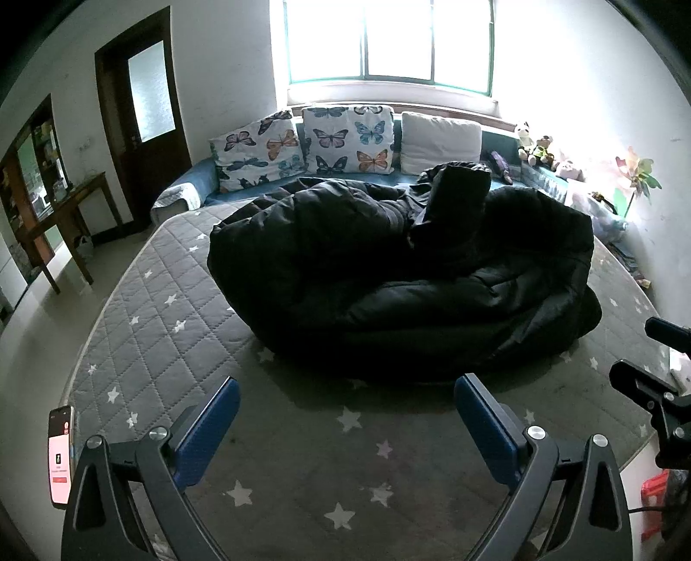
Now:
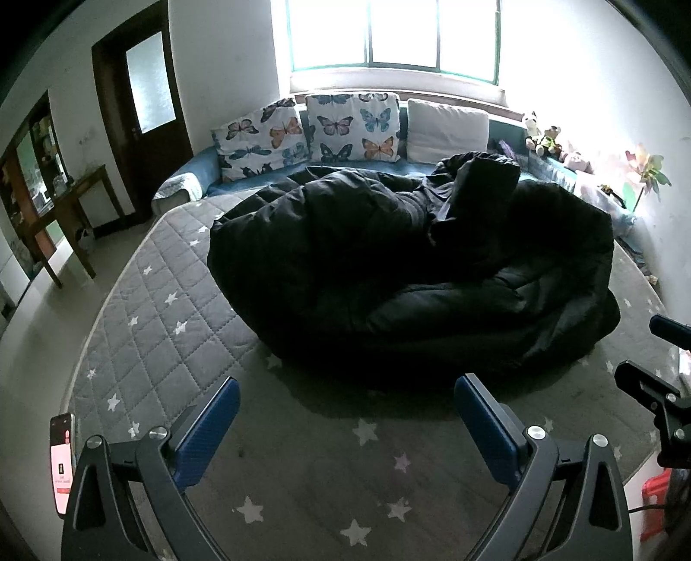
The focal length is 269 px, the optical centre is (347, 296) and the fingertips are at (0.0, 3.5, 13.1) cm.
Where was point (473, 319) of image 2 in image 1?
[448, 313]
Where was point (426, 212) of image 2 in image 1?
[406, 218]
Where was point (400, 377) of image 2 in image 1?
[381, 368]
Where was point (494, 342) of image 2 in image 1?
[469, 335]
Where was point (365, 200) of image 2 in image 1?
[347, 206]
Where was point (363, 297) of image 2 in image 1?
[345, 293]
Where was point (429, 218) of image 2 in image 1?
[408, 223]
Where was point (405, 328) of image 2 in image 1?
[381, 319]
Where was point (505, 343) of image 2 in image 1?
[480, 336]
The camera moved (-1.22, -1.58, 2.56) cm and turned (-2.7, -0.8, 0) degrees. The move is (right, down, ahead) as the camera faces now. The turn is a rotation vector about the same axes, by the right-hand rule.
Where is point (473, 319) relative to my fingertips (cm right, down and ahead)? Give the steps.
In image 1: (448, 313)
Lens distortion: too large to triangulate
Depth ≈ 22.9 cm
Right of the camera ≈ 11.7 cm
Down from the camera ≈ 2.2 cm
From the fingertips = (right, down, depth) - fingertips = (11.7, 2.2, 22.9) - (0.0, 3.5, 13.1) = (11.7, -1.3, 9.8) cm
Between the fingers? no
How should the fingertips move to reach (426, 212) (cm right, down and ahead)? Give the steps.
In image 1: (406, 218)
Lens distortion: too large to triangulate
Depth ≈ 27.1 cm
Right of the camera ≈ 8.5 cm
Down from the camera ≈ -9.0 cm
From the fingertips = (right, down, depth) - fingertips = (8.5, -9.0, 27.1) - (0.0, 3.5, 13.1) = (8.5, -12.5, 14.0) cm
Between the fingers? no
